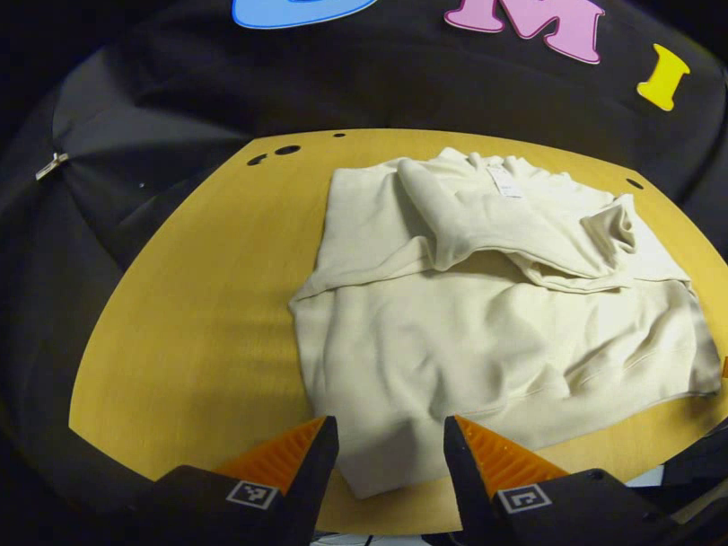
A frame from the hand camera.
proximity winner the point at (173, 169) vs the point at (557, 345): the point at (557, 345)
the point at (539, 363) depth from viewpoint: 161 millimetres
spatial distance the point at (557, 345) to the point at (631, 250): 173 millimetres
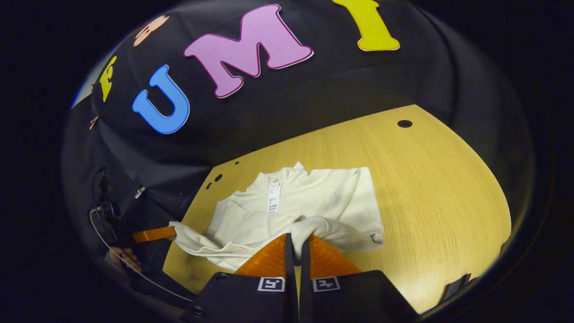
proximity winner the point at (260, 133) vs the point at (313, 68): the point at (313, 68)
the point at (332, 66) depth from viewpoint: 413 millimetres
spatial distance the point at (163, 110) to the point at (313, 68): 596 millimetres
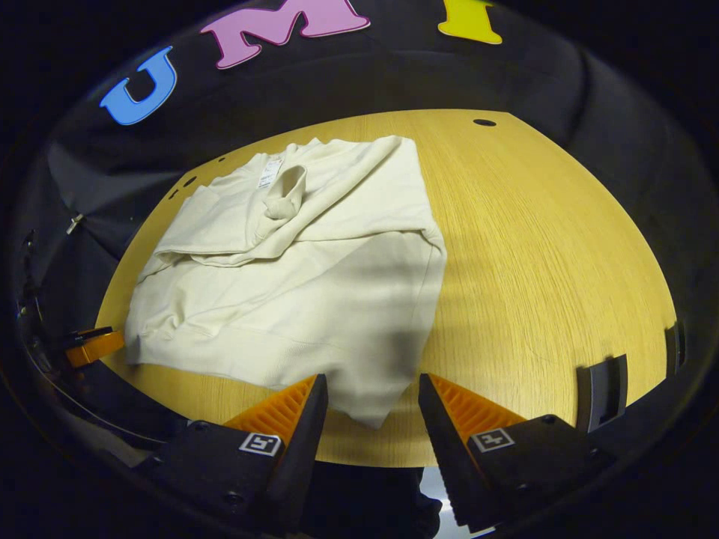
proximity winner the point at (454, 141) vs the point at (404, 256): the point at (404, 256)
the point at (295, 169) depth from viewpoint: 263 millimetres
spatial distance the point at (384, 433) to the point at (177, 288): 338 millimetres
